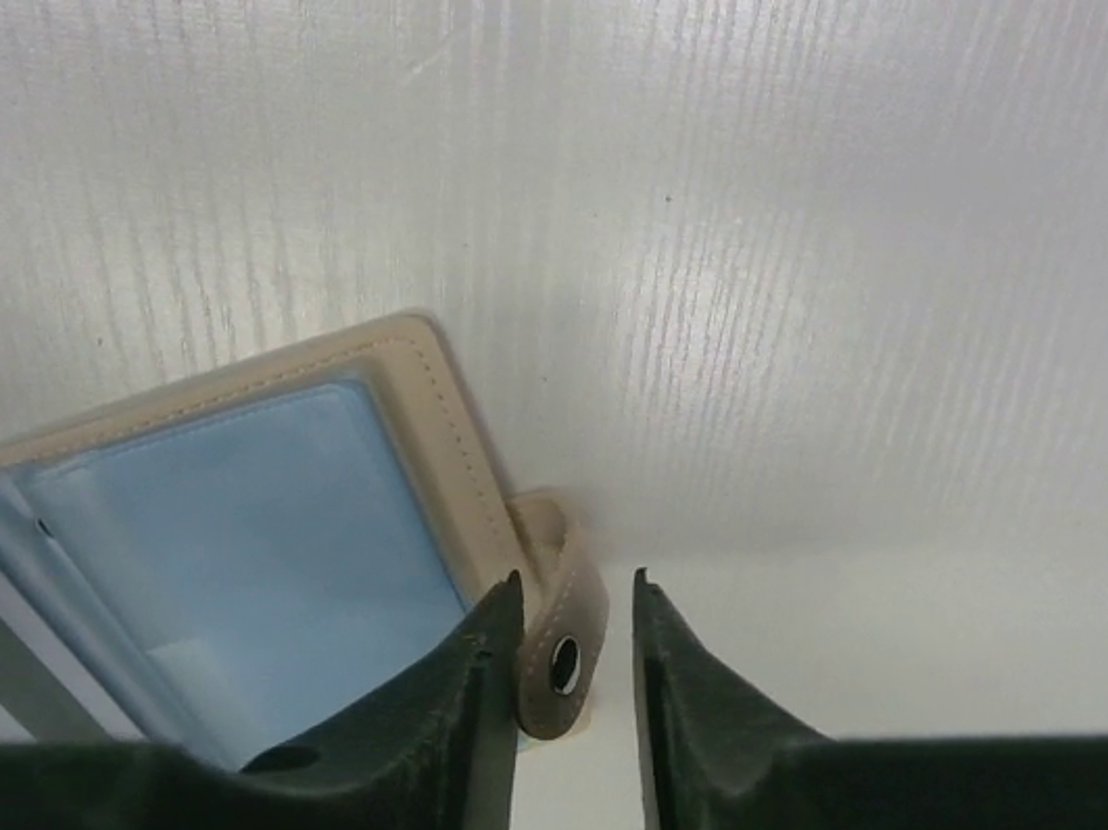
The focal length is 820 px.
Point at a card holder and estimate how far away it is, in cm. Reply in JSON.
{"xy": [251, 539], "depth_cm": 15.5}
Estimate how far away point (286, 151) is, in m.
0.128
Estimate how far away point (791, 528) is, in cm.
17.5
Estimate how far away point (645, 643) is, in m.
0.113
